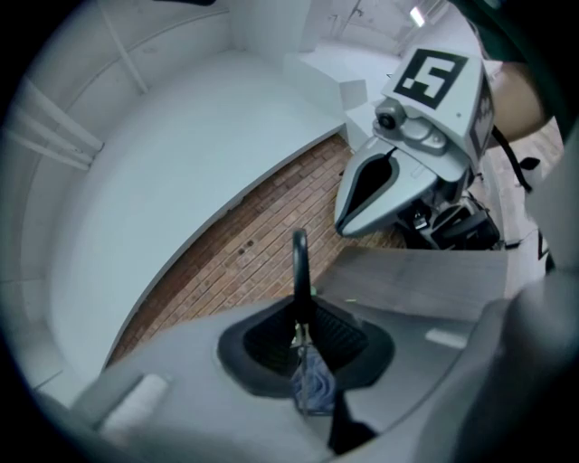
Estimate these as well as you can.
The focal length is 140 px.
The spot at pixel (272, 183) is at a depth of 83.2 cm.
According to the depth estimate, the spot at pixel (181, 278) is 66.9 cm from the camera.
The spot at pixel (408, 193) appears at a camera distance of 9.1 cm.
